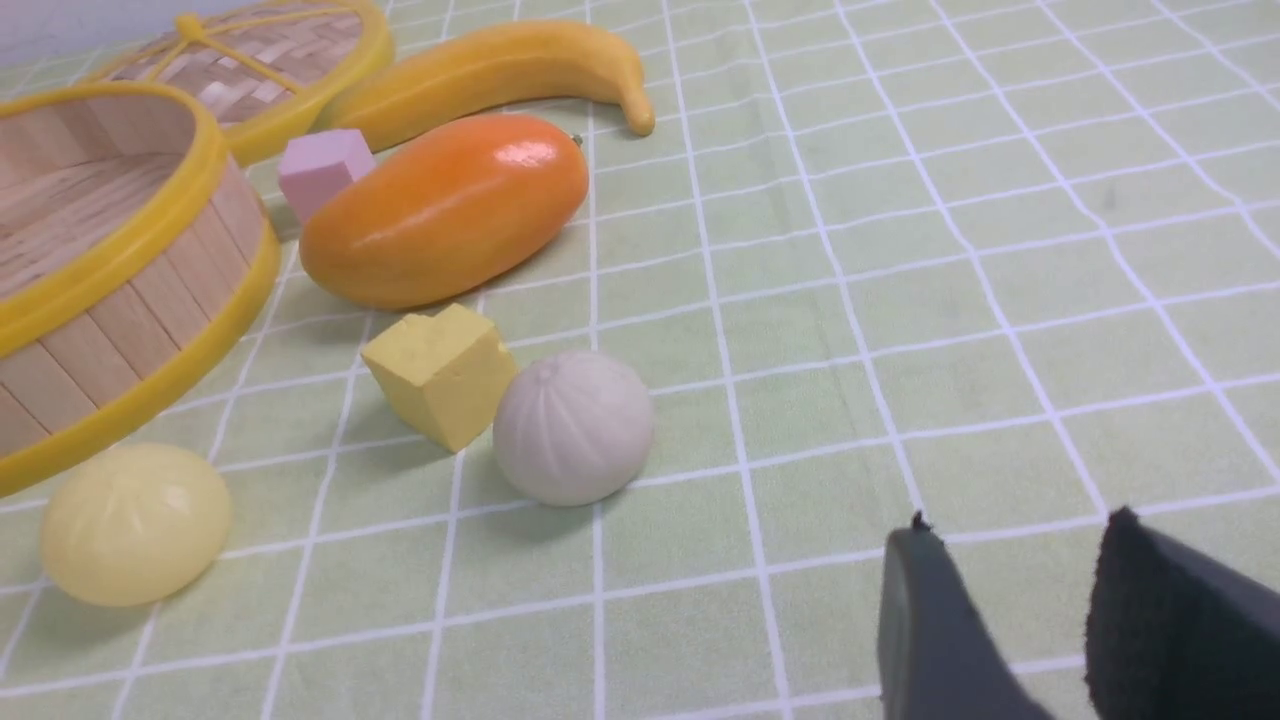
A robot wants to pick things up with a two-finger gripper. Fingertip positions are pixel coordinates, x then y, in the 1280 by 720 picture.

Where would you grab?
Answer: [[47, 630], [257, 466]]

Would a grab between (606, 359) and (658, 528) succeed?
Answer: Yes

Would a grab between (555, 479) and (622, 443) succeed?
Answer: No

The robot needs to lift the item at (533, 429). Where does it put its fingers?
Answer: [[458, 509], [697, 394]]

